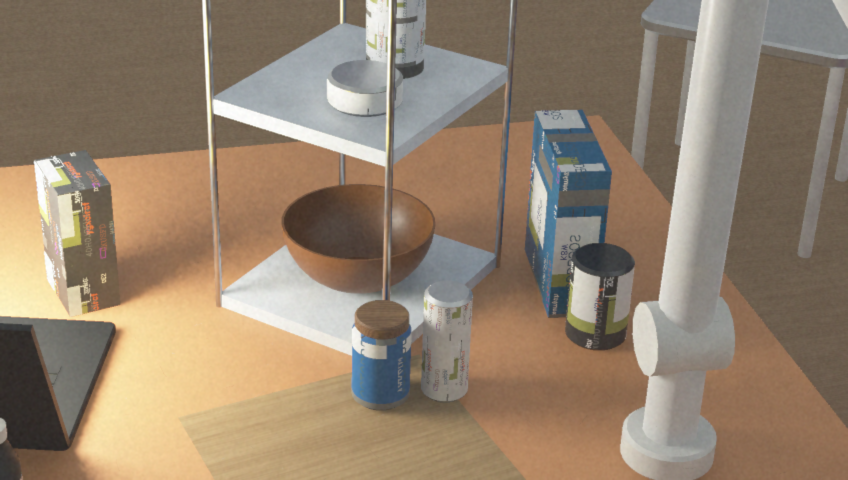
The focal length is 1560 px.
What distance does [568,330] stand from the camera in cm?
185.7

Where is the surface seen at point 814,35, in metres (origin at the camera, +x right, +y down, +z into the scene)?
(0.779, -0.408, 3.103)

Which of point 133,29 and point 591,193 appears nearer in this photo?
point 591,193

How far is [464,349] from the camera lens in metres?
1.72

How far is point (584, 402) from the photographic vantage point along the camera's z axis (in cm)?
175.8

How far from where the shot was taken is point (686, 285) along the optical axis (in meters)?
1.53

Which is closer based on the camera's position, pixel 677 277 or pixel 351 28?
pixel 677 277

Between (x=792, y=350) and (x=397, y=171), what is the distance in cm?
108.6

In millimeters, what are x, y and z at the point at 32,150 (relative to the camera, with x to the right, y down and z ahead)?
(-897, -205, 3563)

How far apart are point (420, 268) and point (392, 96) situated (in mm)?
388

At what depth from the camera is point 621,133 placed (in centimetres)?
373.1

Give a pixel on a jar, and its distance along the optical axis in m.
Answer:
(381, 355), 1.687 m

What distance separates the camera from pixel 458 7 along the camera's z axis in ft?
14.39

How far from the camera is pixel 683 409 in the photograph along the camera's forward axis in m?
1.61

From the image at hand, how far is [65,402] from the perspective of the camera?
170.8 cm

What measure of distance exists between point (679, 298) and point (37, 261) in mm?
865

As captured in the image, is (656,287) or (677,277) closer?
(677,277)

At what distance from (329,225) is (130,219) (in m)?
0.29

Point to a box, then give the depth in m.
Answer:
(563,200), 1.821 m
